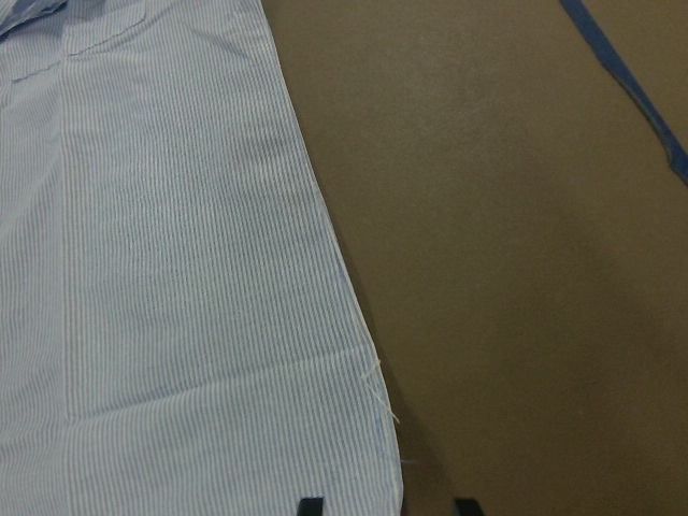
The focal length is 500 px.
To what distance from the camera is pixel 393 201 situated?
0.253 meters

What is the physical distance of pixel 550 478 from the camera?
0.644ft

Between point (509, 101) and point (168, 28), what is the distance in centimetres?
22.8

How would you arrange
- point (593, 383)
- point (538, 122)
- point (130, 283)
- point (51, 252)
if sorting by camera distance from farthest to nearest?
point (51, 252) > point (130, 283) > point (538, 122) > point (593, 383)

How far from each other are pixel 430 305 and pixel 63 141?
256 millimetres

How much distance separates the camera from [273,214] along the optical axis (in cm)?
26.4

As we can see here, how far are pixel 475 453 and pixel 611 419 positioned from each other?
0.181 ft

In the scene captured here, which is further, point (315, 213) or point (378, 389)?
point (315, 213)

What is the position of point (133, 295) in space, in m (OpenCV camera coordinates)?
(-0.114, 0.021, 0.268)

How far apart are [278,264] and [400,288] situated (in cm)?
6.4

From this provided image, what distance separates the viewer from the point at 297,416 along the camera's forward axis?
226 millimetres

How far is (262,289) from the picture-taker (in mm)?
252

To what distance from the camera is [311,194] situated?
10.39 inches

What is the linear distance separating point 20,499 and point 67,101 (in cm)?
24.1

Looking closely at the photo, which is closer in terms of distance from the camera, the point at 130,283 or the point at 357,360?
the point at 357,360

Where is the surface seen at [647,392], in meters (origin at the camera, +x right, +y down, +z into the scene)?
(0.121, 0.055, 0.198)

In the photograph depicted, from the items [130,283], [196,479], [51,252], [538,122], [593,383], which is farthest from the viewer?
[51,252]

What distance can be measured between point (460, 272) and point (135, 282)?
0.172 metres

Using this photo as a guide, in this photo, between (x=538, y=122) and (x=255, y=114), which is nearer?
(x=538, y=122)

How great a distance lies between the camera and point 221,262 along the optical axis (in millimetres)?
263

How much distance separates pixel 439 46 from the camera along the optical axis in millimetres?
278

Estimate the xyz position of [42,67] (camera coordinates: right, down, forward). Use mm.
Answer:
(-213, -133, 348)

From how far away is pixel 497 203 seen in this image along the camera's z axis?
0.786 ft
